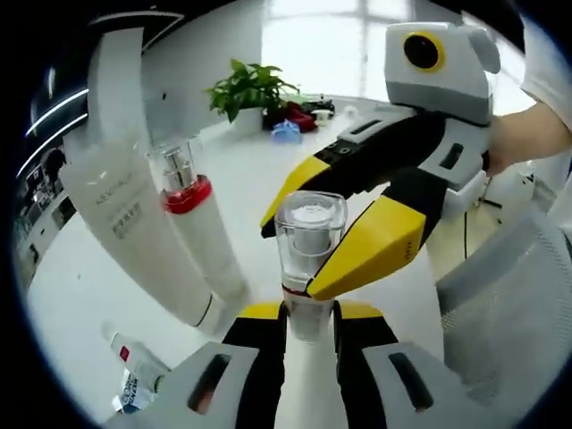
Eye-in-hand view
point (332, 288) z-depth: 64 mm
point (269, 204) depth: 328 mm
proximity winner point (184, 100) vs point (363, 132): point (363, 132)
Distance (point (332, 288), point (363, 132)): 90 mm
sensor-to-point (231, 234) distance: 266 mm
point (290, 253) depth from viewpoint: 73 mm
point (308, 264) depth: 74 mm
